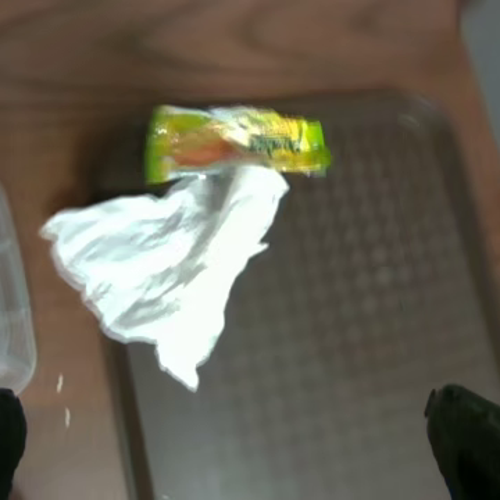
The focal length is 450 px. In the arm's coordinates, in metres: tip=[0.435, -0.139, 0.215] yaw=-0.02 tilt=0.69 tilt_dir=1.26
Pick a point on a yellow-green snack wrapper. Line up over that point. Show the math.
Yellow-green snack wrapper: pixel (202, 140)
Where the gripper would land: (145, 362)
Offset right in the image ≈ 0.031 m
Offset up in the image ≈ 0.154 m
Image right, in the arm's axes = (cos(yaw), sin(yaw)) = (cos(-0.02), sin(-0.02)) = (1.000, -0.020)
Image up, in the arm's axes = (-sin(yaw), cos(yaw)) = (0.020, 1.000)
Move = offset right × image right + offset up × image up = 0.031 × (1.000, -0.020) + 0.154 × (0.020, 1.000) = (0.034, 0.153) m
Goal = tip + move = (0.435, -0.139) + (0.034, 0.153) = (0.469, 0.014) m
Length of the move = √(0.034² + 0.153²) = 0.157 m
Lined up before moving (within 0.02 m)? 0.157 ≥ 0.02, so no
